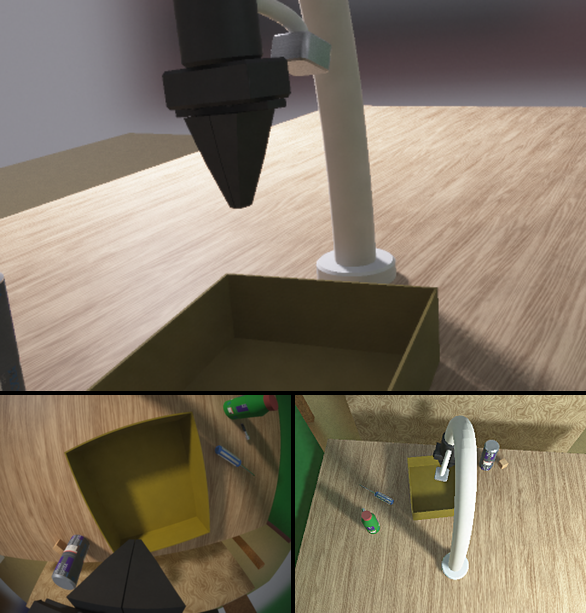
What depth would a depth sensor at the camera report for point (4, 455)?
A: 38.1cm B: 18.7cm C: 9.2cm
B
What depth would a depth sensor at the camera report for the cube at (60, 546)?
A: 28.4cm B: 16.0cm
A
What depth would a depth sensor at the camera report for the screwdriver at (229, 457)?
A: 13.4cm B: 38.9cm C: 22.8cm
C
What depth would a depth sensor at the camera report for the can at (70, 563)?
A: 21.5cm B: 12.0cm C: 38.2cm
A
